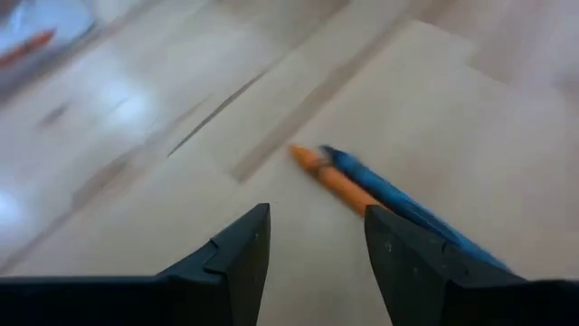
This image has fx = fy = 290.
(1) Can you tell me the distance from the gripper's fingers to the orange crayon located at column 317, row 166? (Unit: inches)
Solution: My estimate: 1.4 inches.
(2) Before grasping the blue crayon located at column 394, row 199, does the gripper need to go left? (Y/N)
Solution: N
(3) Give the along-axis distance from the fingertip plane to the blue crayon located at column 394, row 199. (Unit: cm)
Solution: Approximately 2.0 centimetres.
